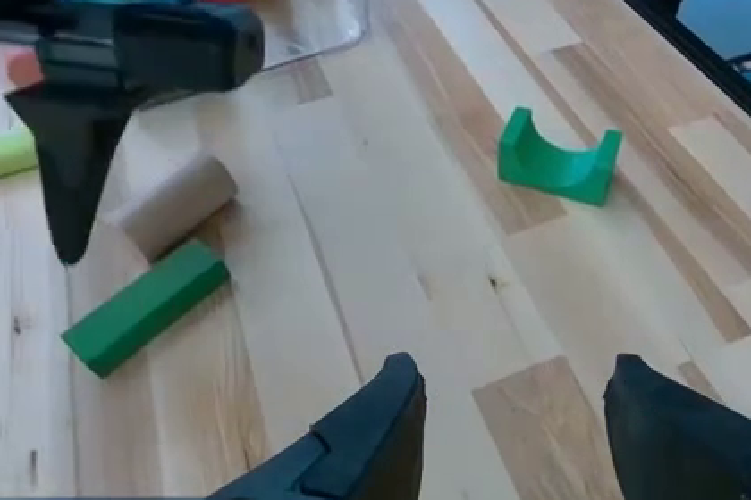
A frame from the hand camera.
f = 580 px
Along where the gripper points, the separation between its tips and the tan cylinder at (176, 200) is 191 mm.
For the fingers to line up with the tan cylinder at (176, 200), the hand should shift 154 mm to the left.
For alignment with the green bar block at (145, 308), the direction of travel is left.
